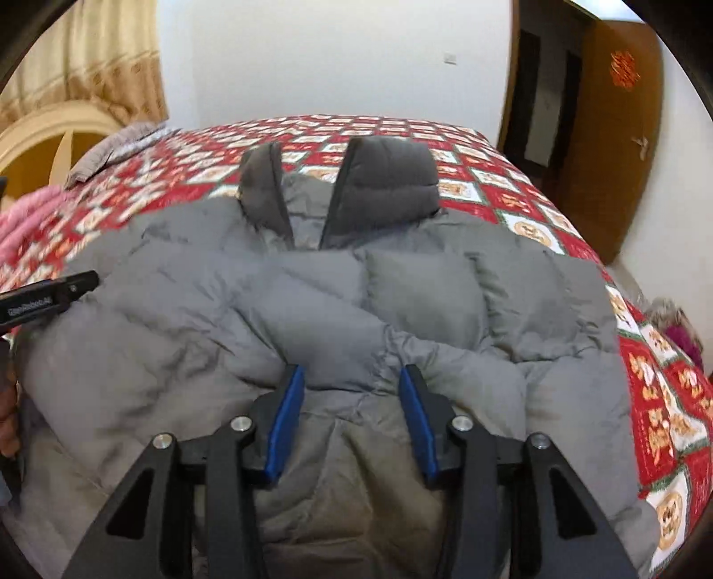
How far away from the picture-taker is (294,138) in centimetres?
56.7

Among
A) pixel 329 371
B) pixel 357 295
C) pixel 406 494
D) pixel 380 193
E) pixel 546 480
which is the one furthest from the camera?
pixel 380 193

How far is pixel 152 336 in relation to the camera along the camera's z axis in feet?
0.34

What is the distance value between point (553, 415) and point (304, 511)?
107 millimetres

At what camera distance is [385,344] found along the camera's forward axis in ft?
0.38

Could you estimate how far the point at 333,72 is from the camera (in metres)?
1.38

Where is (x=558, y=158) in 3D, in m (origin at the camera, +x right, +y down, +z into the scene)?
(2.711, -1.880, 2.352)

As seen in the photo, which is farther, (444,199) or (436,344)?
(444,199)

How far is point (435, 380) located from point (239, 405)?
3.06 inches

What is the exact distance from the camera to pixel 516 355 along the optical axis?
0.12 m

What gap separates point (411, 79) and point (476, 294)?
1982 millimetres

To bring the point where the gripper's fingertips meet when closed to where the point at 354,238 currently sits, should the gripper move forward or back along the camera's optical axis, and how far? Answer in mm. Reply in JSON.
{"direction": "forward", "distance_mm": 66}

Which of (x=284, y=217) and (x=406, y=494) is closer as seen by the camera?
(x=406, y=494)

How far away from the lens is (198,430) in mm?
83

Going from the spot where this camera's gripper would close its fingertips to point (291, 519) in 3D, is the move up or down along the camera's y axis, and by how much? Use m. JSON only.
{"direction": "down", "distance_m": 0.030}

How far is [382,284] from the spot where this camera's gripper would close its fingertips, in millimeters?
51

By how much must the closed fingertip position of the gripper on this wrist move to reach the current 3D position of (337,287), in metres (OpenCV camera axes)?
(-0.006, -0.045, 0.006)

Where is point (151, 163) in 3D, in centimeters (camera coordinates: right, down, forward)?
(-56.3, -40.7, 55.6)

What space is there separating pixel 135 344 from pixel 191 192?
31.9 cm

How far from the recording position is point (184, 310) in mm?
117

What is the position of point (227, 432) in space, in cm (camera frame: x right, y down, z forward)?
(-3.4, 3.6, 6.5)

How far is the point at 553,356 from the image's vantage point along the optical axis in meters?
0.11

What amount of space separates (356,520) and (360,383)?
0.181ft

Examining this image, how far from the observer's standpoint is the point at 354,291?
136 millimetres

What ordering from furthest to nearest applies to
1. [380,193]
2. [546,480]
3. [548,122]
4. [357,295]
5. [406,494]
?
[548,122] > [380,193] > [357,295] > [406,494] > [546,480]

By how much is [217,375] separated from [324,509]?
0.07m

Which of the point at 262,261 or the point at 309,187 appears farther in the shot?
the point at 309,187
